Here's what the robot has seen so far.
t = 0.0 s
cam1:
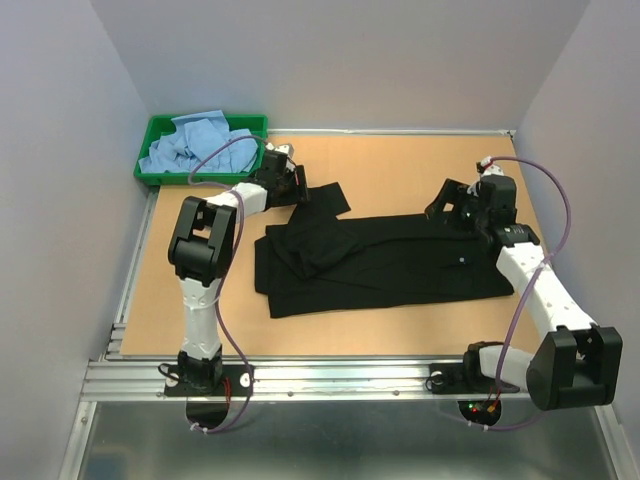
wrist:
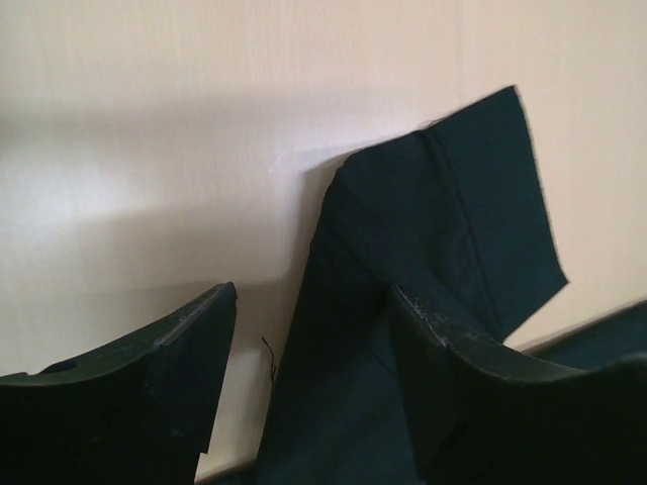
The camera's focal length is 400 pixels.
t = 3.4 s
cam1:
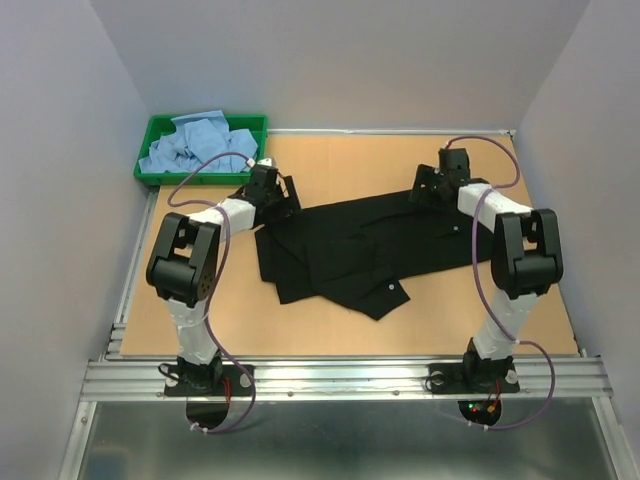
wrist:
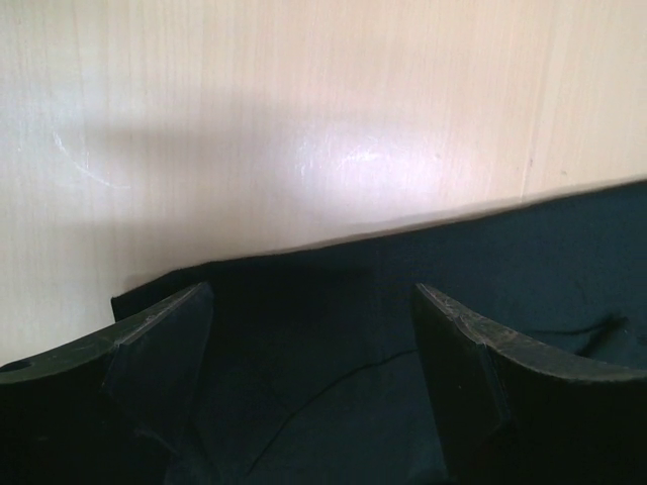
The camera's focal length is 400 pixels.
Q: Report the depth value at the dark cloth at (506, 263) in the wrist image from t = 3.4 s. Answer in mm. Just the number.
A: 195
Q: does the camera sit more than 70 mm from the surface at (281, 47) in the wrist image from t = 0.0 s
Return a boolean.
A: true
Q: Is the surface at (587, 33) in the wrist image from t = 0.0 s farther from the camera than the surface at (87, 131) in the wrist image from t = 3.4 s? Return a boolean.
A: true
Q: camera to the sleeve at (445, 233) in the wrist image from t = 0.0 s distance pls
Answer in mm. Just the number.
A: 180
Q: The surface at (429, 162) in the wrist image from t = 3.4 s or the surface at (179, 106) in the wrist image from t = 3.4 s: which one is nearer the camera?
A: surface at (179, 106) in the wrist image from t = 3.4 s
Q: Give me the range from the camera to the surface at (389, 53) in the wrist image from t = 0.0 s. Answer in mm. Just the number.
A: 162
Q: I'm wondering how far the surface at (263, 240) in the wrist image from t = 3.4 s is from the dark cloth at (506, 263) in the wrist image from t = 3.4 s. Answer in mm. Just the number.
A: 121
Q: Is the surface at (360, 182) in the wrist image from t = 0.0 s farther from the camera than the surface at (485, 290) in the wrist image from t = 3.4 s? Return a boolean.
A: false
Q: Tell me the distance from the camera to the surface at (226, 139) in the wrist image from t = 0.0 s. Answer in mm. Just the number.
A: 144
